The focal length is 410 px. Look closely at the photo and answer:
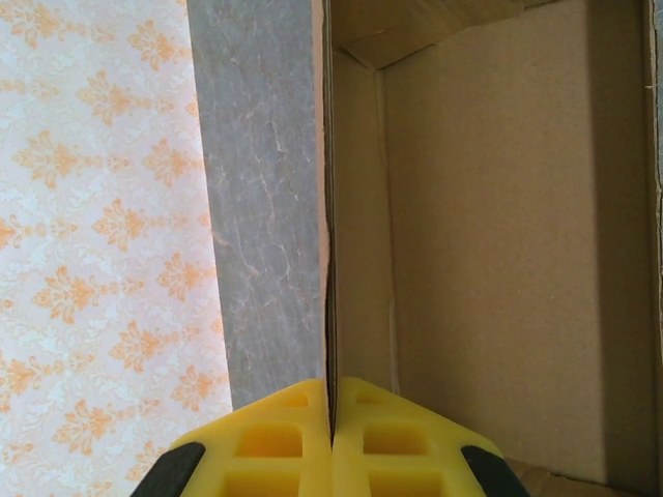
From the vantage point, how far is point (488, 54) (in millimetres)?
239

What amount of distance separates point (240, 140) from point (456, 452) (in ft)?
1.389

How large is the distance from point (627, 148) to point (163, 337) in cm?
47.9

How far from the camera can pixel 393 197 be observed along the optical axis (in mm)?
292

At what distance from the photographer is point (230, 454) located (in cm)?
6.2

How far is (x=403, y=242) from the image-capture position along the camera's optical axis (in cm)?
29.2

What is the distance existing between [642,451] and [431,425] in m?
0.213

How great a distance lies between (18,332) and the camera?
0.397 metres

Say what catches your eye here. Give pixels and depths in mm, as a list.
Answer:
- box floor (498, 259): 251 mm

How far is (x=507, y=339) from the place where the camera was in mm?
252

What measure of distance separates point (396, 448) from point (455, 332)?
0.714ft

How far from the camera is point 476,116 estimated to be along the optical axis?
25.0 centimetres

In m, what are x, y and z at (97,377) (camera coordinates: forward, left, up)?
(0.442, 0.250, -0.140)

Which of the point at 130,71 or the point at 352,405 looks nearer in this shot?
the point at 352,405

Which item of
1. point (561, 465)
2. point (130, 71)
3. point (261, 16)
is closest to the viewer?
point (561, 465)

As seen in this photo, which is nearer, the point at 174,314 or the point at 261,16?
the point at 261,16

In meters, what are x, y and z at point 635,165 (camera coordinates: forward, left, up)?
(0.200, -0.153, 0.042)

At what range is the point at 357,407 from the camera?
0.256 feet
